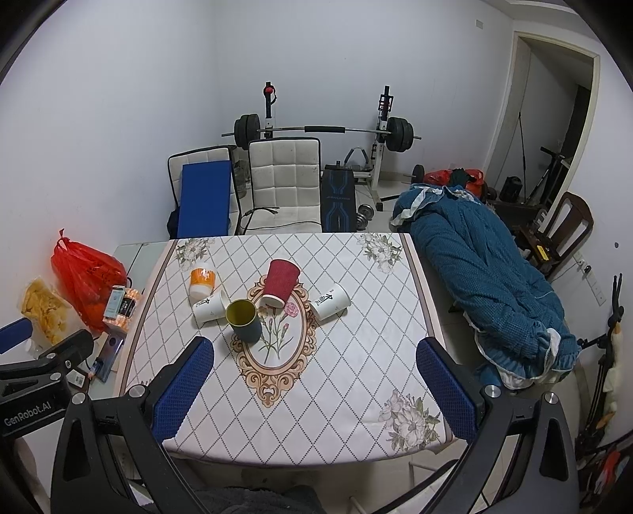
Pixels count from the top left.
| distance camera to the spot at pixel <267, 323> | 60.8 centimeters |
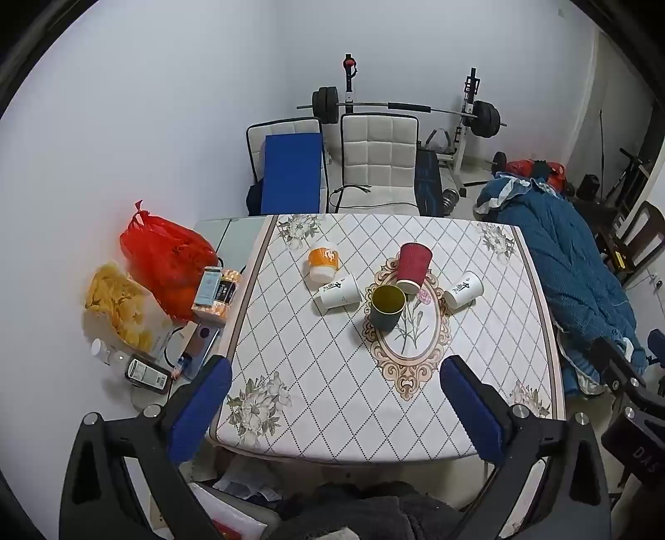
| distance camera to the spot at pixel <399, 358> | 53.5 centimeters |
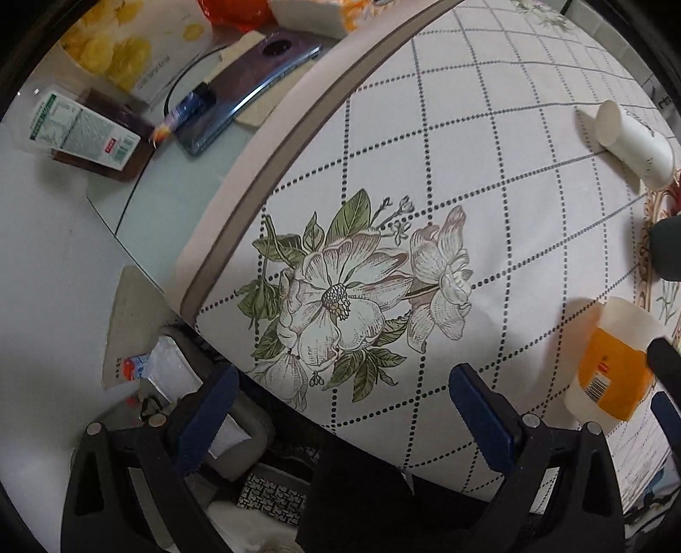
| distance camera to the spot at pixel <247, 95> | 17.1 centimeters |
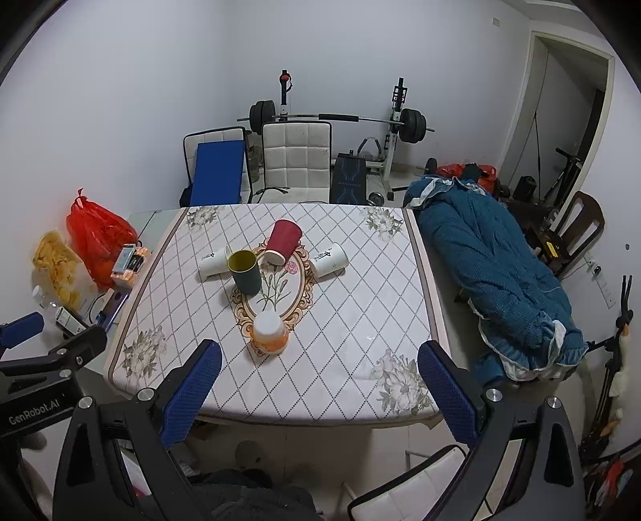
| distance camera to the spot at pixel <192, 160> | 127.5 centimeters |
